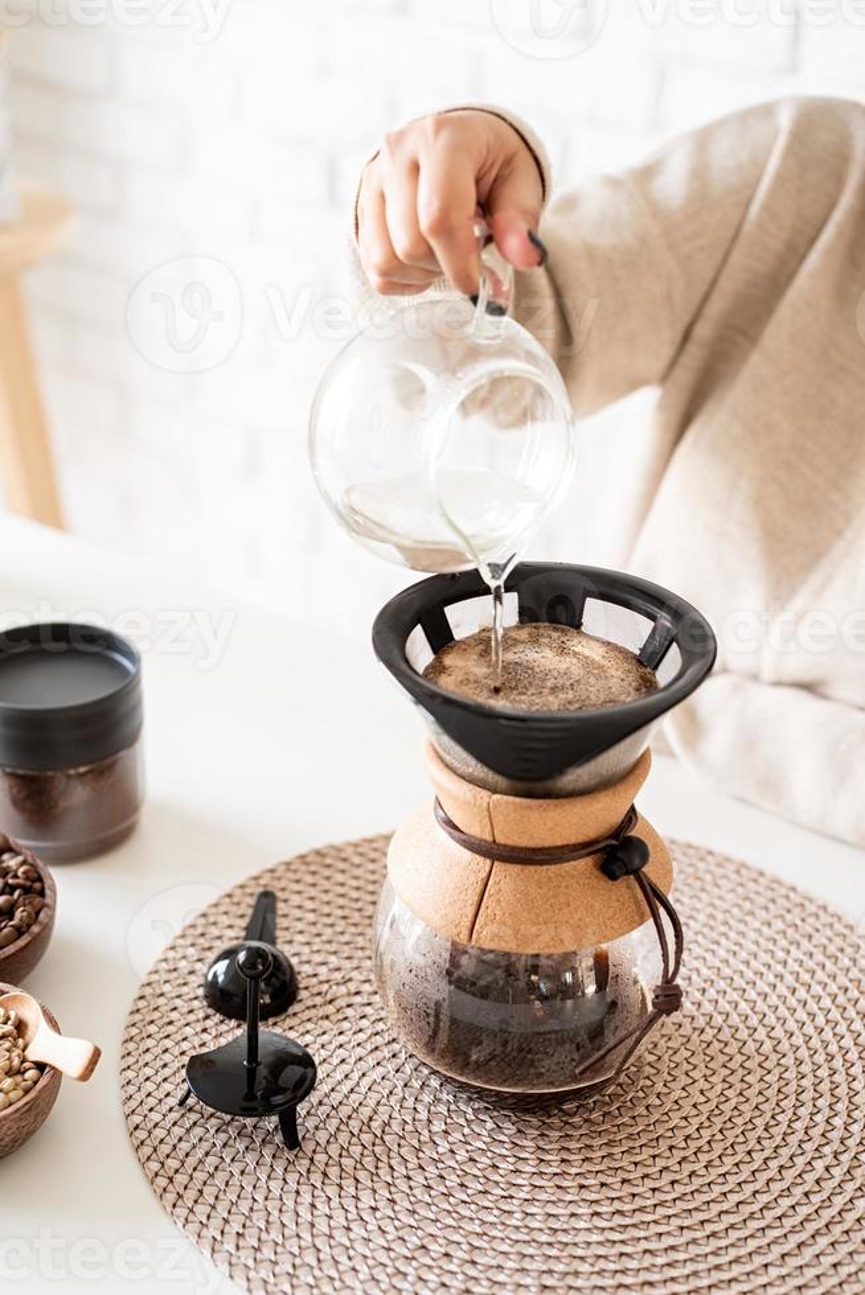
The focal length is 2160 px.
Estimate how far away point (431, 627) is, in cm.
77.9
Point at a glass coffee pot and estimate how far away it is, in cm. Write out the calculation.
Pixel: (445, 431)
Edge pixels: (421, 568), (479, 222)
Size in pixels = √((479 − 421)² + (568 − 222)²) = 351 px
Real size ≈ 12.5 cm
Distance = focal length × real size ÷ size in pixels = 2160 × 12.5 ÷ 351 = 76.9 cm
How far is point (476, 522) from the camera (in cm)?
75.6
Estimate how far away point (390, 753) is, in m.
1.02
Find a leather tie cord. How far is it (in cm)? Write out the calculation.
Pixel: (648, 893)
Edge pixels: (437, 798), (677, 1010)
Size in pixels = √((677 − 437)² + (1010 − 798)²) = 320 px
Real size ≈ 11.4 cm
Distance = focal length × real size ÷ size in pixels = 2160 × 11.4 ÷ 320 = 77.0 cm
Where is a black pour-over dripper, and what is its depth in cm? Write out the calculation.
Pixel: (556, 607)
Edge pixels: (386, 665), (714, 657)
Size in pixels = √((714 − 386)² + (665 − 657)²) = 328 px
Real size ≈ 11.4 cm
Distance = focal length × real size ÷ size in pixels = 2160 × 11.4 ÷ 328 = 75.1 cm
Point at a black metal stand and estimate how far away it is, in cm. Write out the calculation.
Pixel: (254, 1063)
Edge pixels: (246, 944), (291, 1150)
Size in pixels = √((291 − 246)² + (1150 − 944)²) = 211 px
Real size ≈ 7.6 cm
Distance = focal length × real size ÷ size in pixels = 2160 × 7.6 ÷ 211 = 77.8 cm
